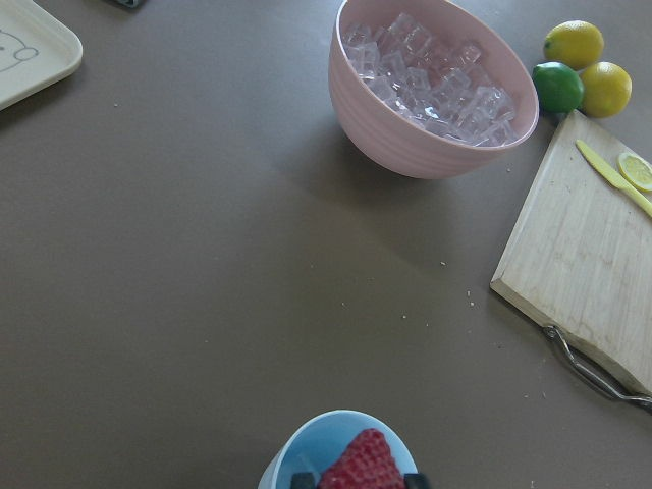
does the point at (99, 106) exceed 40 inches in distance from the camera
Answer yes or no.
no
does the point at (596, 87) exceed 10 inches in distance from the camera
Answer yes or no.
yes
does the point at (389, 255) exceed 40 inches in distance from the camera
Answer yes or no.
no
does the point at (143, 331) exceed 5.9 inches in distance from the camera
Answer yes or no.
yes
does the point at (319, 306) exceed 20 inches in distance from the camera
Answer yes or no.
no
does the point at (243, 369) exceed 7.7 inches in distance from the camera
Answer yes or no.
yes
